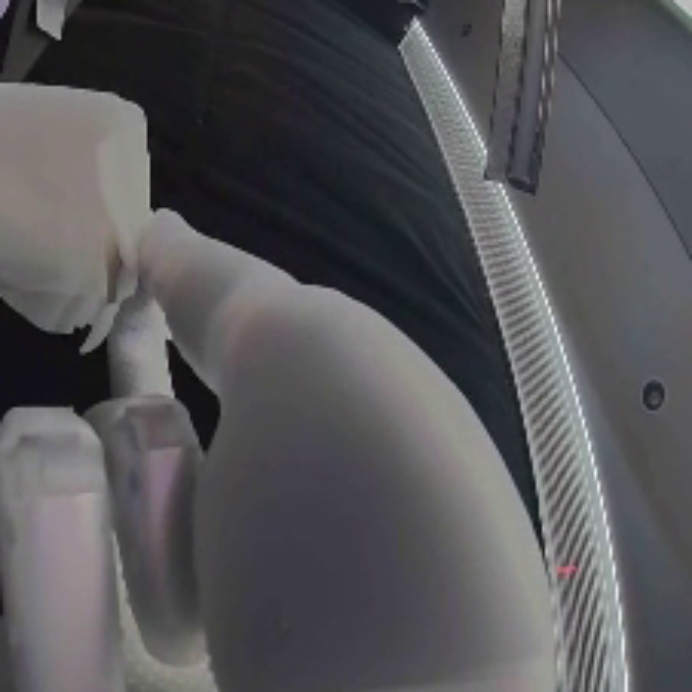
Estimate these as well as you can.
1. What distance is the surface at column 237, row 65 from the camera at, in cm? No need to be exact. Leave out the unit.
138
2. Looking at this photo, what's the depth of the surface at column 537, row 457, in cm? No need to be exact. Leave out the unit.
150
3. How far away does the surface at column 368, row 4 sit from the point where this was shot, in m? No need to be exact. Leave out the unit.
2.49
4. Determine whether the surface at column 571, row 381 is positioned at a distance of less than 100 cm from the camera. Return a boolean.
false
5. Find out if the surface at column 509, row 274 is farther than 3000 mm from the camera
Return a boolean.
false
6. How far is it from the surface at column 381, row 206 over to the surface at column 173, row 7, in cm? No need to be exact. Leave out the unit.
102
